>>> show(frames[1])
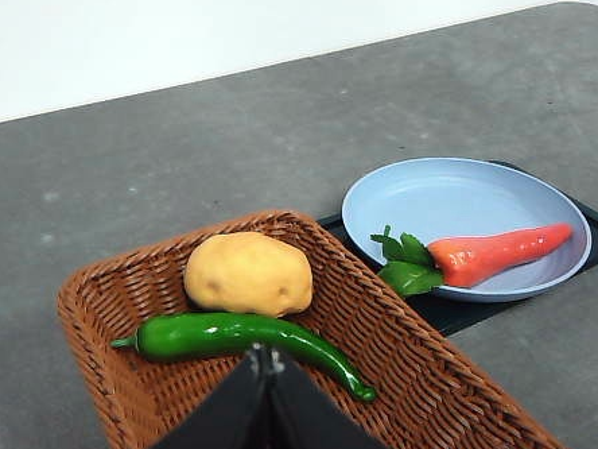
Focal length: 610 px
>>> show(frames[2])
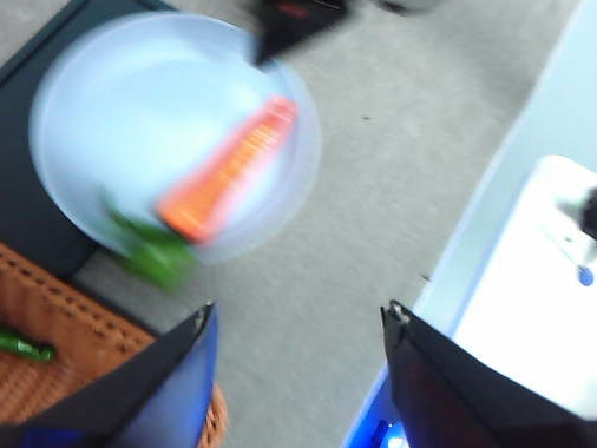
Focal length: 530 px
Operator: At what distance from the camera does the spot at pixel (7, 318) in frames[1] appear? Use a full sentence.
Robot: The depth at the spot at pixel (7, 318) in frames[1] is 45.8 centimeters.
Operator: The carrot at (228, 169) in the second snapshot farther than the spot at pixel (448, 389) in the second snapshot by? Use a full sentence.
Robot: The carrot at (228, 169) in the second snapshot sits deeper in the scene than the spot at pixel (448, 389) in the second snapshot, by 31.4 centimeters.
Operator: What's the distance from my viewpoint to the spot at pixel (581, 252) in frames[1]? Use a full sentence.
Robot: The spot at pixel (581, 252) in frames[1] has a depth from the camera of 49.5 centimeters.
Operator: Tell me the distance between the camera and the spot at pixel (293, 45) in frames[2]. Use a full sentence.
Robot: Relative to the camera, the spot at pixel (293, 45) in frames[2] sits at a depth of 35.8 centimeters.
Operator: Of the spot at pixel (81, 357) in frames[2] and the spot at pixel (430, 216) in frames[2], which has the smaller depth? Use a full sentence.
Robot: Of the spot at pixel (81, 357) in frames[2] and the spot at pixel (430, 216) in frames[2], the lower depth value goes to the spot at pixel (81, 357) in frames[2].
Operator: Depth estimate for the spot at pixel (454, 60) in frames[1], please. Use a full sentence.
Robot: The photo places the spot at pixel (454, 60) in frames[1] at a depth of 88.4 centimeters.
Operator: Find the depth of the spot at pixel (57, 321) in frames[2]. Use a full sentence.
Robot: Along the camera's viewing axis, the spot at pixel (57, 321) in frames[2] is 35.7 centimeters out.
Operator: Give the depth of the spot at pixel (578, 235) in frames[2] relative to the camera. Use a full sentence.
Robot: Along the camera's viewing axis, the spot at pixel (578, 235) in frames[2] is 49.4 centimeters out.
